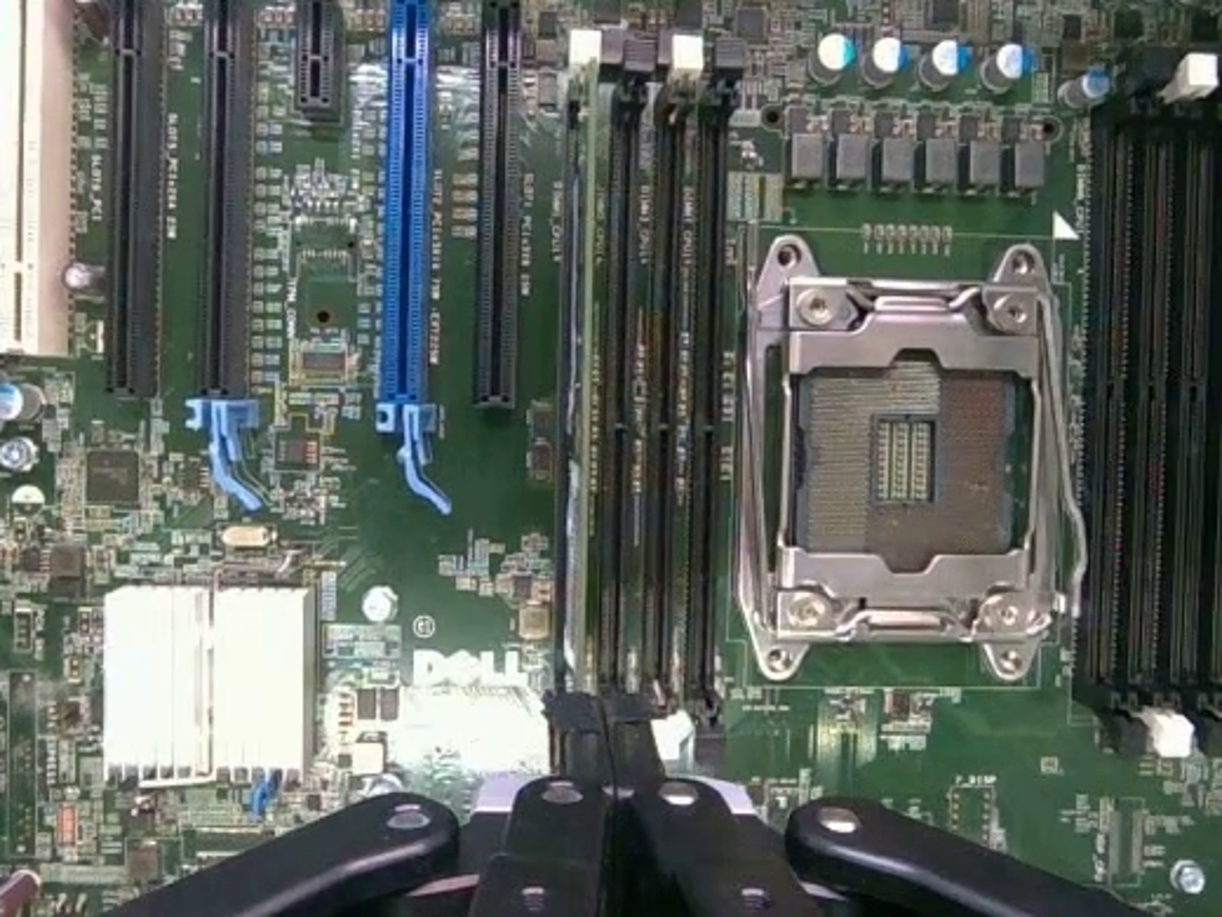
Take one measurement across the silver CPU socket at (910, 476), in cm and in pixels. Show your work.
Actual size: about 8.4 cm
Endpoints: (909, 639), (912, 279)
Size in the image = sqrt((912 - 909)^2 + (639 - 279)^2) = 360 px
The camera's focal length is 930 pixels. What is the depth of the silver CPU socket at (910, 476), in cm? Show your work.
Distance = focal length * actual size / size in the image = 930 * 8.4 / 360 = 21.7 cm
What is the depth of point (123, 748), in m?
0.203
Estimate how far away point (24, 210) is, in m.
0.197
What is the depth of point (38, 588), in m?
0.212
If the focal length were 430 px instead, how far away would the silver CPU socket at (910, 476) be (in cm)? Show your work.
Distance = focal length * actual size / size in the image = 430 * 8.4 / 360 = 10.0 cm
